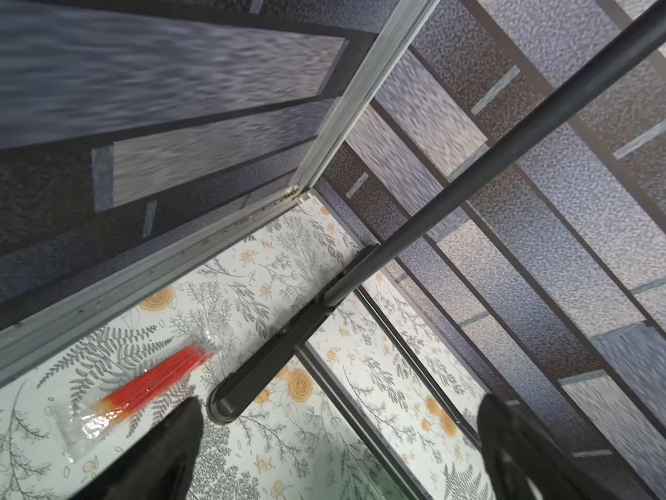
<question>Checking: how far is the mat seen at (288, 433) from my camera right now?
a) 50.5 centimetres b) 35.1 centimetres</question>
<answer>b</answer>
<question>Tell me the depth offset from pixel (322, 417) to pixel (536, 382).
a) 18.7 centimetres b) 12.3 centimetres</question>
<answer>a</answer>
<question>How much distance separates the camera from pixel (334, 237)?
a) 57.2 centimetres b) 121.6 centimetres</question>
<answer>a</answer>
